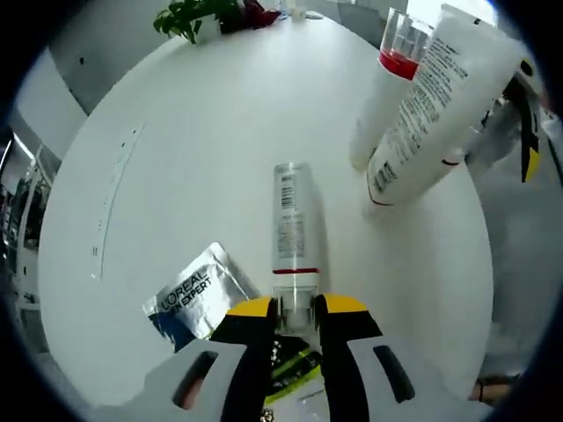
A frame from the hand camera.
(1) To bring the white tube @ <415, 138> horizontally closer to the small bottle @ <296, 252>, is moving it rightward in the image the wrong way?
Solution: yes
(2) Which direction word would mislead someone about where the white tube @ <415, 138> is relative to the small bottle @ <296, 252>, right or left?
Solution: left
